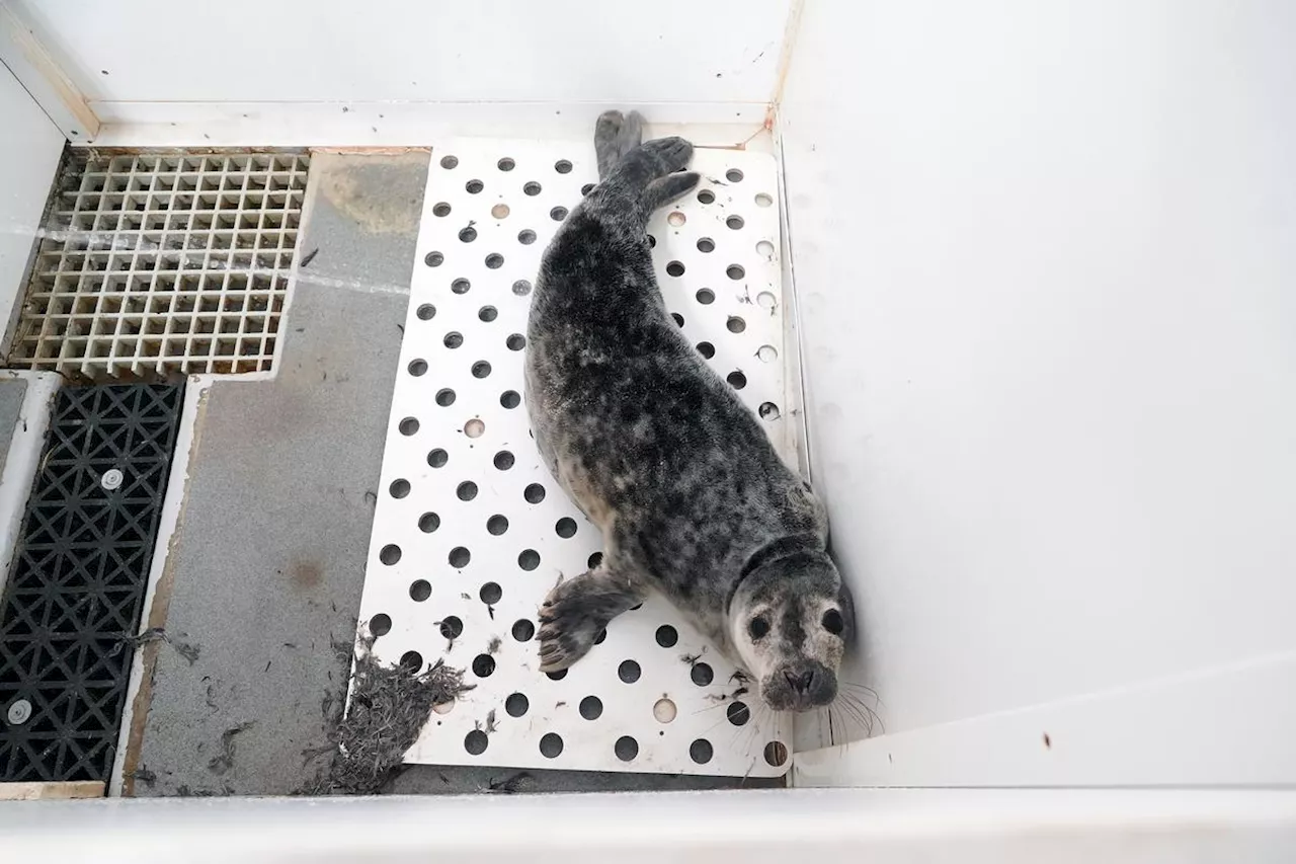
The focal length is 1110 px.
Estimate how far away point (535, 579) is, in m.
1.79
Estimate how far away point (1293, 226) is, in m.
0.86
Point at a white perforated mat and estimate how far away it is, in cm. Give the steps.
Pixel: (510, 503)
Endpoints: (547, 763), (568, 146)
Span in the image = √((568 − 547)² + (763 − 146)²) = 617 px
Actual span ≈ 103.1 cm
Distance = focal length × actual span ÷ span in the image = 1110 × 103.1 ÷ 617 = 185.5 cm
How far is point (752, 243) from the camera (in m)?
2.06
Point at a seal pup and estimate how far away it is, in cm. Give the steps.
Pixel: (666, 449)
Endpoints: (599, 116), (776, 708)
Span in the image = √((776 − 599)² + (708 − 116)²) = 618 px
Actual span ≈ 91.7 cm
Distance = focal length × actual span ÷ span in the image = 1110 × 91.7 ÷ 618 = 164.7 cm
